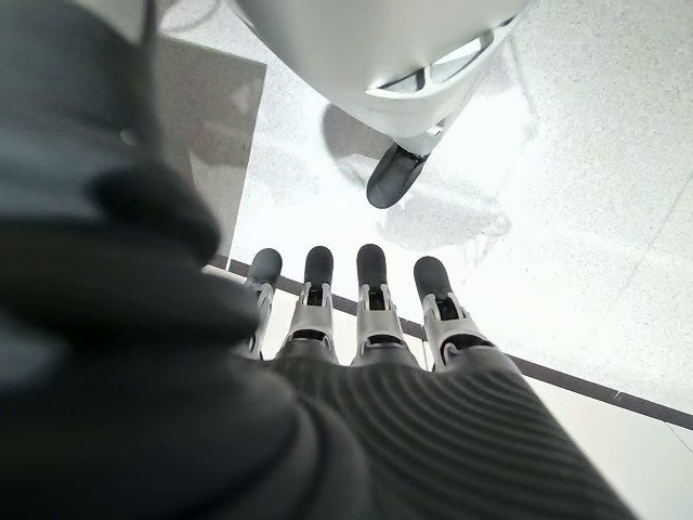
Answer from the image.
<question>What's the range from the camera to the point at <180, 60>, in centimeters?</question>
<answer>57.5 cm.</answer>
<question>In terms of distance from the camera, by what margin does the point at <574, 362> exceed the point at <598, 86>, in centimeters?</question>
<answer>10.4 cm.</answer>
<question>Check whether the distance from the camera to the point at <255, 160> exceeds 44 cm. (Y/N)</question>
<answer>Y.</answer>
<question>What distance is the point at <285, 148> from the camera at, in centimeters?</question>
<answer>57.8 cm.</answer>
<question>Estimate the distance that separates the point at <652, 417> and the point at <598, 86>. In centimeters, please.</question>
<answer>51.7 cm.</answer>
